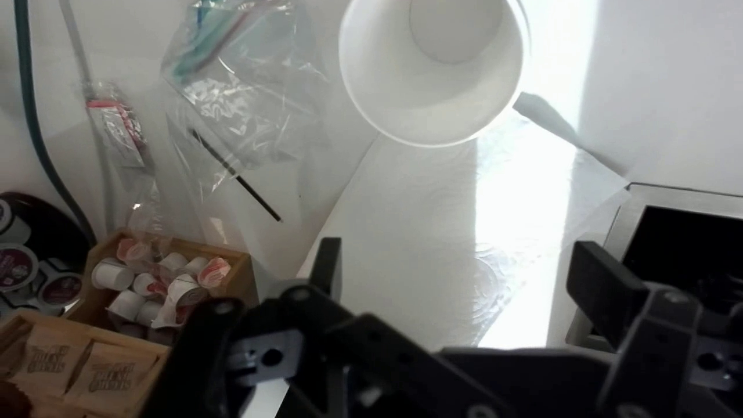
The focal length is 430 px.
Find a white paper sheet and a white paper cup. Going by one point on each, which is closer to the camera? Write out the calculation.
White paper sheet: at (453, 215), depth: about 37.3 cm
White paper cup: at (434, 53), depth: about 29.8 cm
Depths: 29.8 < 37.3
Answer: white paper cup
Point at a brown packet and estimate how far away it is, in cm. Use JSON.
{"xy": [55, 347], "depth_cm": 38.4}
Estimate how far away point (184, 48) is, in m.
0.315
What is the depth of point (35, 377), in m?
0.374
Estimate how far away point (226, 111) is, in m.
0.375
